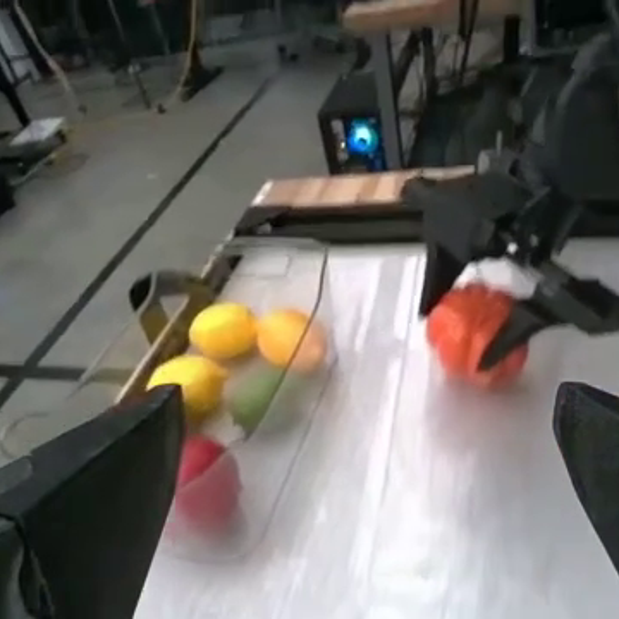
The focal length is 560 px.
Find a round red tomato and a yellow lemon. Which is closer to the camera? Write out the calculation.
Round red tomato: at (471, 312), depth ≈ 41.7 cm
Yellow lemon: at (222, 327), depth ≈ 52.2 cm
Compare the depths: 41.7 < 52.2
Closer to the camera: round red tomato
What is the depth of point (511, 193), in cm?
34.1
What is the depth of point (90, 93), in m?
4.917
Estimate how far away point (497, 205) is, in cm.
33.7
